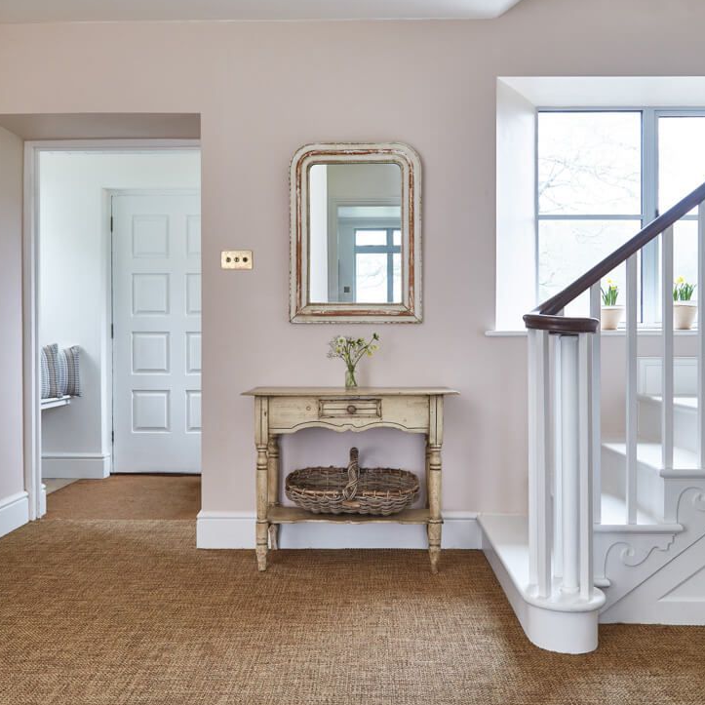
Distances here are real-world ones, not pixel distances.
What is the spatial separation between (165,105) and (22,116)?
68 centimetres

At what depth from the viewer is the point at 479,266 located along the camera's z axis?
3.01 m

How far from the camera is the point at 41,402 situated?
12.6 feet

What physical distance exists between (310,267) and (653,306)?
181 cm

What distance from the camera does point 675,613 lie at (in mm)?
2154

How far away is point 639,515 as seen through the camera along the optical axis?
2223mm

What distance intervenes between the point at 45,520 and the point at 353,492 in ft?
5.88

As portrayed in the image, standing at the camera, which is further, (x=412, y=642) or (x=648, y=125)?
(x=648, y=125)

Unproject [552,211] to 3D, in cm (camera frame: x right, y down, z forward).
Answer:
(104, -73, 343)

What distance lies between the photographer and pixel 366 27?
9.80ft

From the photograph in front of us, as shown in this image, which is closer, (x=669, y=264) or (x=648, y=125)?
(x=669, y=264)

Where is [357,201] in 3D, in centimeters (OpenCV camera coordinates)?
(2, -68, 300)

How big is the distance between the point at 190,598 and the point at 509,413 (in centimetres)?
157

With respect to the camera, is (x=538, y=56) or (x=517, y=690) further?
(x=538, y=56)

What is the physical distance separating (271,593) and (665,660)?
4.35 ft

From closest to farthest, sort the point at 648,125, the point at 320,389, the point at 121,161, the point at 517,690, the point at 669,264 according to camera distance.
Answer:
the point at 517,690 < the point at 669,264 < the point at 320,389 < the point at 648,125 < the point at 121,161

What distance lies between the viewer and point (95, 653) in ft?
6.42

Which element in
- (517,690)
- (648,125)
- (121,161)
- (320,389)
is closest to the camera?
(517,690)

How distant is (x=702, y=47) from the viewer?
3.00 meters

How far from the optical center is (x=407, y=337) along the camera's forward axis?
3.02 meters

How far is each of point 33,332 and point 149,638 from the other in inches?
78.8

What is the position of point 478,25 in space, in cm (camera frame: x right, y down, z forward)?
(57, -148, 299)

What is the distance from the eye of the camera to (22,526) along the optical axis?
3322 millimetres
